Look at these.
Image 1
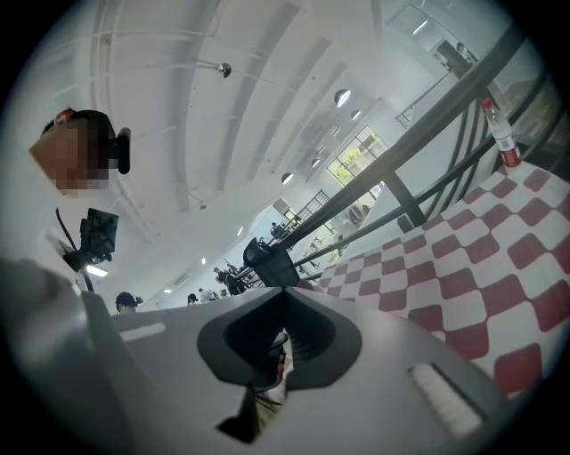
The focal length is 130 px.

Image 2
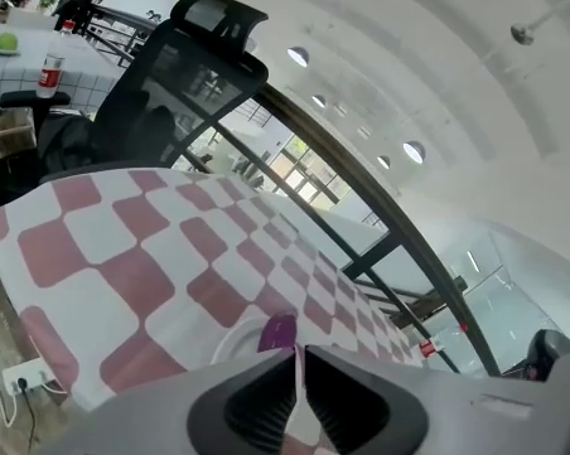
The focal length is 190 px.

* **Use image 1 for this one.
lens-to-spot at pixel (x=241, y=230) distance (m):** 5.24
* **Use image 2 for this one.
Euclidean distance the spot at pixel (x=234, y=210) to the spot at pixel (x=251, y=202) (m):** 0.11
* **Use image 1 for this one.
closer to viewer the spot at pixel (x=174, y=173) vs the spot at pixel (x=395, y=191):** spot at pixel (x=395, y=191)
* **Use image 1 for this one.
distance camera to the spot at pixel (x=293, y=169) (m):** 6.20
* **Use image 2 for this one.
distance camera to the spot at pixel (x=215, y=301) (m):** 0.24
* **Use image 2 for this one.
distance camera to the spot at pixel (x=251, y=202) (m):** 0.55
